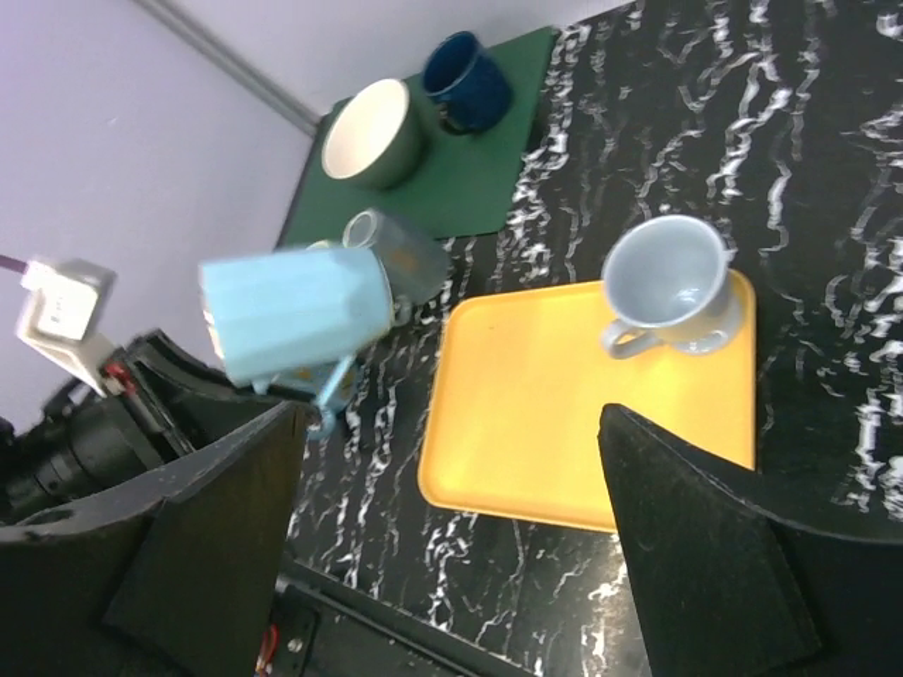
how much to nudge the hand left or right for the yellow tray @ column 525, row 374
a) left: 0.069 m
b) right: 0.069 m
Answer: b)
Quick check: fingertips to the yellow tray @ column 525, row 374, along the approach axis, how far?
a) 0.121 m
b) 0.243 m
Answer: b)
